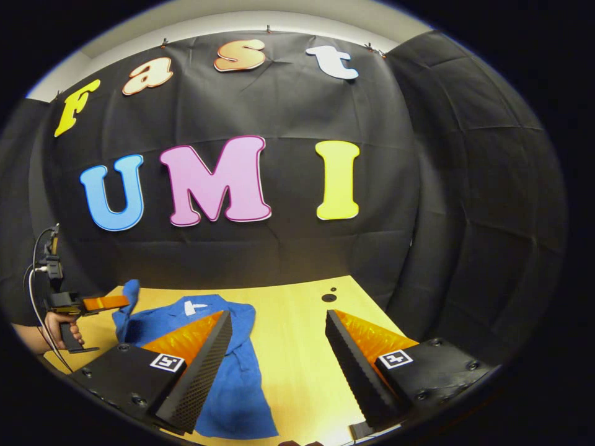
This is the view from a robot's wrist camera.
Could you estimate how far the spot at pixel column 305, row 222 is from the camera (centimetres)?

Maybe 71.0 cm.

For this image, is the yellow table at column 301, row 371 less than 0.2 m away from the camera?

no

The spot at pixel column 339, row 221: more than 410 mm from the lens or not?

yes

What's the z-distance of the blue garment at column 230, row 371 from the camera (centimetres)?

Maybe 31.4 cm.

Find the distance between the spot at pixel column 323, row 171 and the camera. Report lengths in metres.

Depth: 0.682 m.

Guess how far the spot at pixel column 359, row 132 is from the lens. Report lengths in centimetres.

Somewhere near 69.4 cm.

